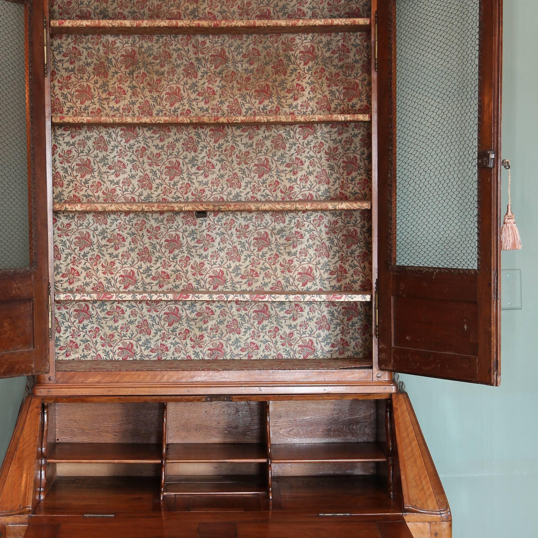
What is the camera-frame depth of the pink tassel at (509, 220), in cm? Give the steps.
Opposite edges: (509, 161), (508, 250)
Physical size across the line of sight ≈ 27.3 cm
Size in the image = √((509 − 508)² + (250 − 161)²) = 89 px
Focal length ≈ 870 px
Depth = focal length × physical size / size in the image = 870 × 27.3 / 89 = 266.9 cm
